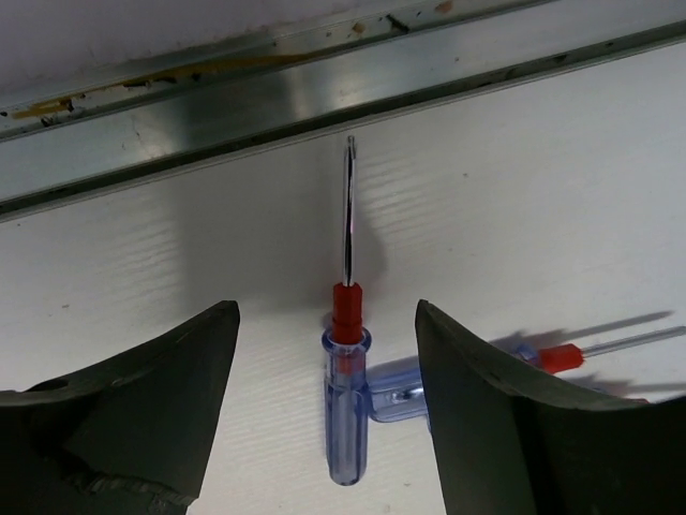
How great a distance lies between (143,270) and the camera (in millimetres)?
159

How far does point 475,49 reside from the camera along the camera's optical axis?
150 mm

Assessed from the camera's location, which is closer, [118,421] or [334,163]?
[118,421]

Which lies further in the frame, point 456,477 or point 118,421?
point 456,477

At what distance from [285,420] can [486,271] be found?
4.53 inches

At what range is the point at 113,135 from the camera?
14.1cm

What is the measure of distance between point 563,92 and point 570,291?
0.297 feet

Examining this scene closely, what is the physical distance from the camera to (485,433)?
3.10 inches

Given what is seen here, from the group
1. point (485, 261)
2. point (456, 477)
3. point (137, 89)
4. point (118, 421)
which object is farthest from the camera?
point (485, 261)

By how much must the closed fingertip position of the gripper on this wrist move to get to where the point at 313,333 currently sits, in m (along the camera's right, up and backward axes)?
(-0.007, -0.013, -0.033)

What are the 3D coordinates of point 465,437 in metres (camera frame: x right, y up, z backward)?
(0.027, -0.038, -0.091)

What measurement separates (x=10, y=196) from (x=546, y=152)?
0.200m

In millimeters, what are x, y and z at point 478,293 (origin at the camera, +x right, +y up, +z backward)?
(61, -13, -189)

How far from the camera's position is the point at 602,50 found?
15.9cm

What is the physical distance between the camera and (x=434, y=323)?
0.121 metres

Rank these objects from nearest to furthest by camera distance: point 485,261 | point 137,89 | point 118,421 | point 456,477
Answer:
1. point 118,421
2. point 456,477
3. point 137,89
4. point 485,261

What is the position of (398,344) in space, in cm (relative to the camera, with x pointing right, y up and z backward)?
(2.5, -3.7, -19.3)

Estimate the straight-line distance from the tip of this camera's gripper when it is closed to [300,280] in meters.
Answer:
0.027

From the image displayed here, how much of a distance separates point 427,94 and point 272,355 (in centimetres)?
12.3

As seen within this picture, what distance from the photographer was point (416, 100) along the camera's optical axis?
0.155 meters

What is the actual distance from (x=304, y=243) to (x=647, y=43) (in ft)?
0.506

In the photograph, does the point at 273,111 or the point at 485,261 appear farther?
the point at 485,261

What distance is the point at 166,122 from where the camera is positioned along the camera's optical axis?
142mm

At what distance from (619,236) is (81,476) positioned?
215 mm

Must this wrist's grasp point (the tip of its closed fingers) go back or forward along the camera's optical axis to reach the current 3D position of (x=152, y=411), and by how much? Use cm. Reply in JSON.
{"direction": "back", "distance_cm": 6.6}

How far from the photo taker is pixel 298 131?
15.1 centimetres

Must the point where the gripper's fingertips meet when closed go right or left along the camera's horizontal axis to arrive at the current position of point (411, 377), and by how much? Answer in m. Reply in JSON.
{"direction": "right", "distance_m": 0.038}
